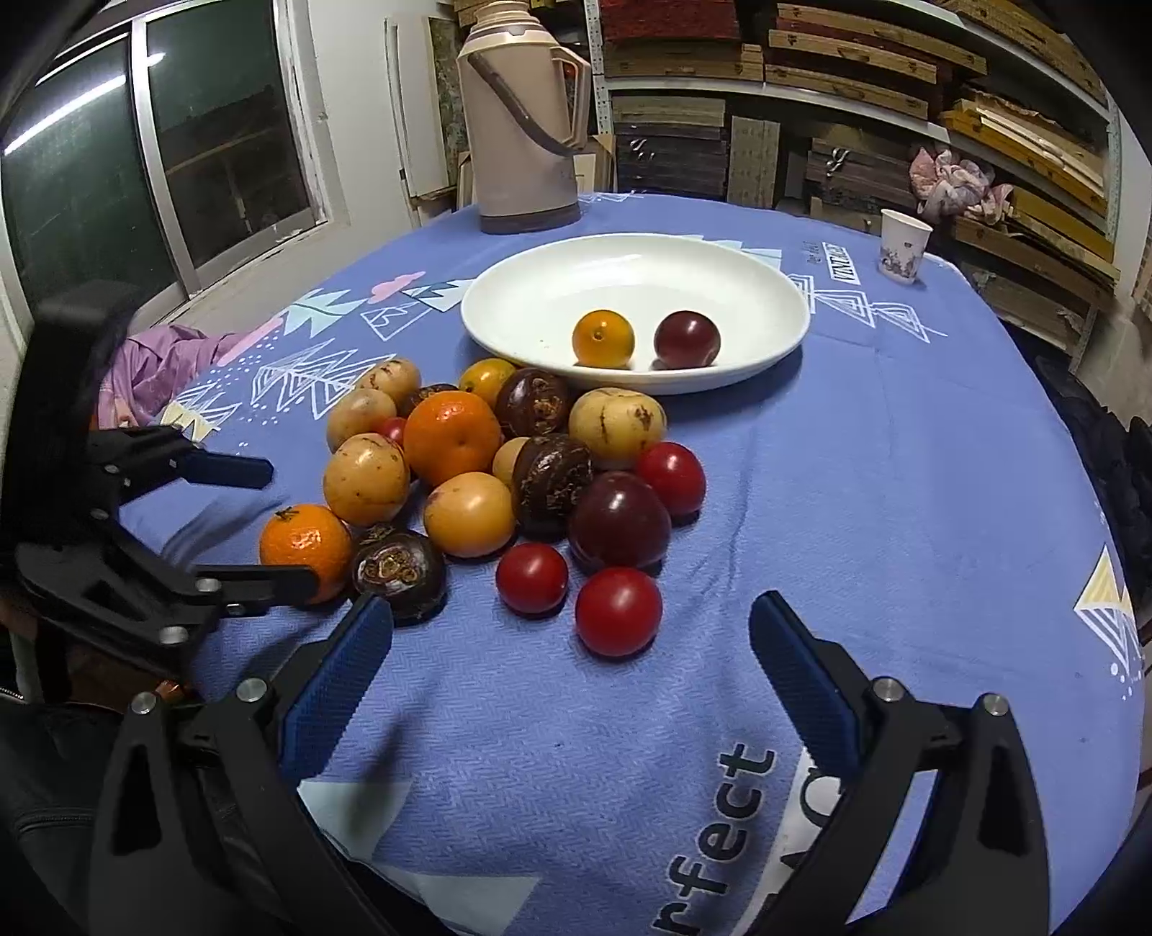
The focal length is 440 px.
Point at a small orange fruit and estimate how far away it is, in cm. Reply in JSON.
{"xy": [603, 337], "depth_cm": 24.1}
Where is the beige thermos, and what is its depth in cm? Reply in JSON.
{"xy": [523, 116], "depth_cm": 43.1}
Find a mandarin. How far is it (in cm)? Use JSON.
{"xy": [304, 542], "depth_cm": 15.8}
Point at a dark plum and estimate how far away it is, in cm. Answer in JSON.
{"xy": [686, 339], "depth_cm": 23.7}
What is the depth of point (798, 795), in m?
0.101
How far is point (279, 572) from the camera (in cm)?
13.6
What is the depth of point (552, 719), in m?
0.134
